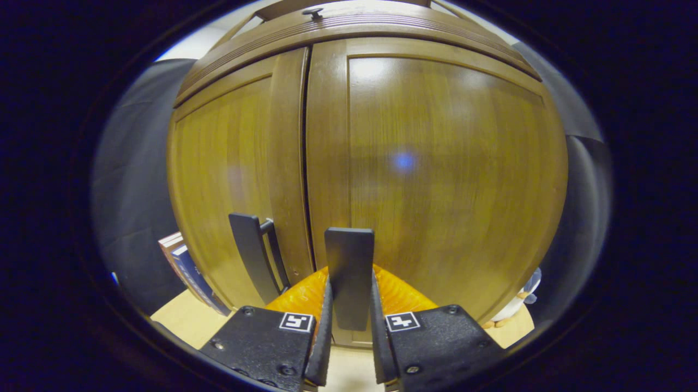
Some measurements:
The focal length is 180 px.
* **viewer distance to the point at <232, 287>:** 8 in
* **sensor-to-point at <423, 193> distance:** 5 in
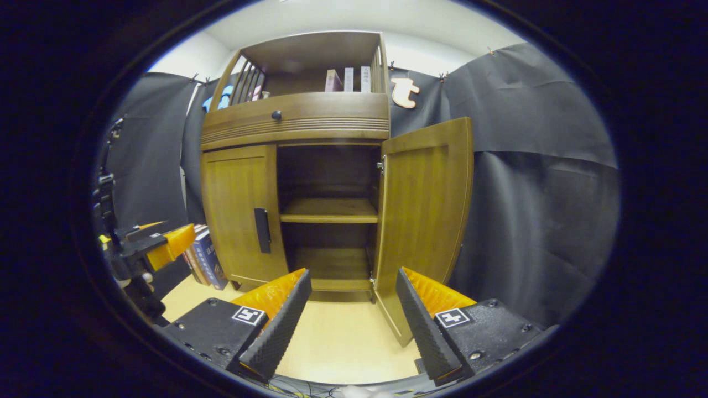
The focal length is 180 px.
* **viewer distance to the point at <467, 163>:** 6 in
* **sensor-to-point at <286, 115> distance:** 15 in
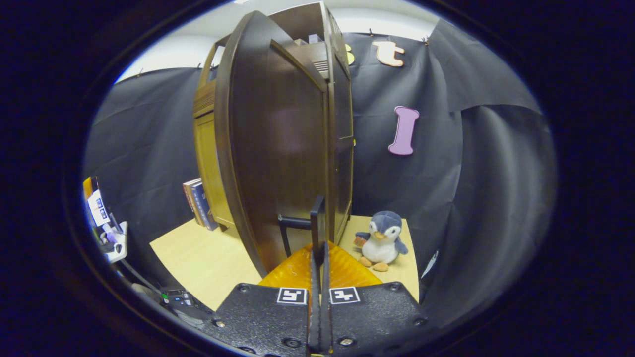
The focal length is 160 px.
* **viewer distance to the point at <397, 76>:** 24 in
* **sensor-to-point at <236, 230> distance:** 27 in
